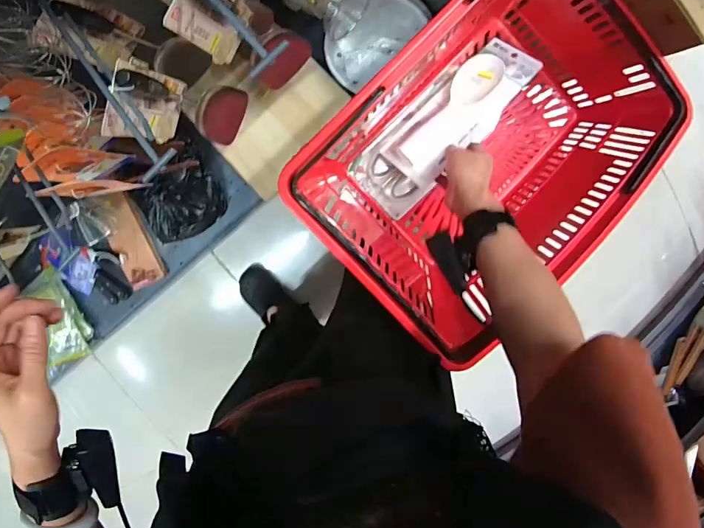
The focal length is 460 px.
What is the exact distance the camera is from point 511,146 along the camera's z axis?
2.347ft

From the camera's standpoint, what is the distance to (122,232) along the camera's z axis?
1031 mm

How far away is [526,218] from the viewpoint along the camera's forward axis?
0.635 meters

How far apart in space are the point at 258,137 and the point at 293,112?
0.305ft

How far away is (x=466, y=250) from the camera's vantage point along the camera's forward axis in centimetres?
47.6

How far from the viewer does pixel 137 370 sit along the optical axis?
3.738 meters

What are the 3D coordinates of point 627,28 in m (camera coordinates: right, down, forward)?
(0.361, -0.265, 0.434)

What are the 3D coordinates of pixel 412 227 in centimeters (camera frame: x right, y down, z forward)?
(9.9, -5.7, 72.9)

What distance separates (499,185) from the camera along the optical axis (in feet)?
2.374

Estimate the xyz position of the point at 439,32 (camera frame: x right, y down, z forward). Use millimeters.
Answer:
(106, -246, 446)

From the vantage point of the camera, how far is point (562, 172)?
627 mm

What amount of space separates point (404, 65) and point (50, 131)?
1.317ft

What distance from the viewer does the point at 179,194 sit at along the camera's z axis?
0.962 metres

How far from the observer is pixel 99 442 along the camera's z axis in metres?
0.294
